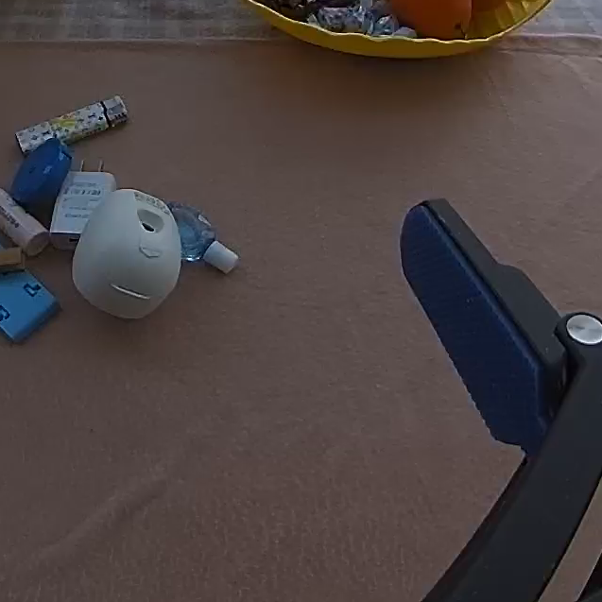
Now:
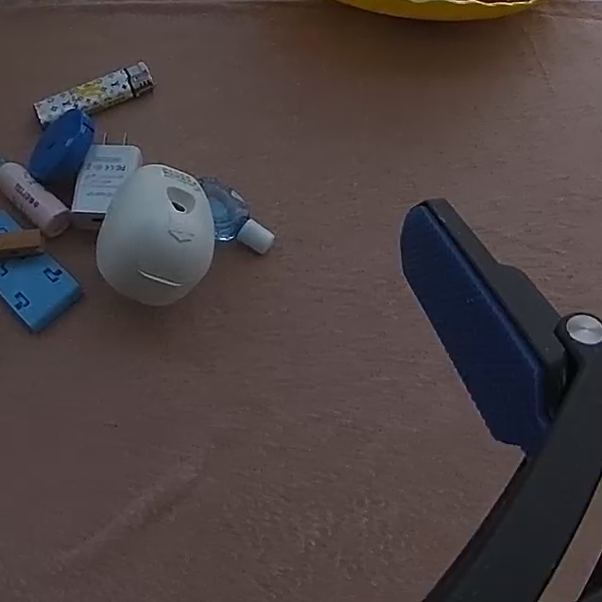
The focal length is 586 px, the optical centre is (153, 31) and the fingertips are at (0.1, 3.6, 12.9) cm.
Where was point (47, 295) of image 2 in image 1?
[27, 308]
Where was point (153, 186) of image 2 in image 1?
[125, 208]
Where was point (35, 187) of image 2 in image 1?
[16, 209]
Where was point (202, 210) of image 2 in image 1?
[170, 231]
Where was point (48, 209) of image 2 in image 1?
[28, 229]
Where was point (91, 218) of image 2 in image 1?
[68, 238]
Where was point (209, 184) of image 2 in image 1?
[178, 209]
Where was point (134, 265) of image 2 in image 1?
[107, 279]
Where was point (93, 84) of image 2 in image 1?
[71, 116]
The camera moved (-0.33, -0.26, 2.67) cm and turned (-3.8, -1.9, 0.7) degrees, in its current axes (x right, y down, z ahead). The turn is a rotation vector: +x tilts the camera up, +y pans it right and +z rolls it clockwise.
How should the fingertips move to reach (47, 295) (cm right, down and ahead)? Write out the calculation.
Match in image 1: (27, 308)
Lens distortion: too large to triangulate
Estimated depth ≈ 28.7 cm
Right of the camera ≈ -5.6 cm
Down from the camera ≈ 14.1 cm
Offset = (right, down, depth) − fingertips = (-5.6, 14.1, 28.7) − (0.1, 3.6, 12.9) = (-5.7, 10.5, 15.8) cm
Between the fingers? no
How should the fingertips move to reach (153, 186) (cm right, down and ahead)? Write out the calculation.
Match in image 1: (125, 208)
Lens distortion: too large to triangulate
Estimated depth ≈ 27.9 cm
Right of the camera ≈ 0.0 cm
Down from the camera ≈ 7.6 cm
Offset = (right, down, depth) − fingertips = (0.0, 7.6, 27.9) − (0.1, 3.6, 12.9) = (-0.1, 4.0, 15.0) cm
Between the fingers? no
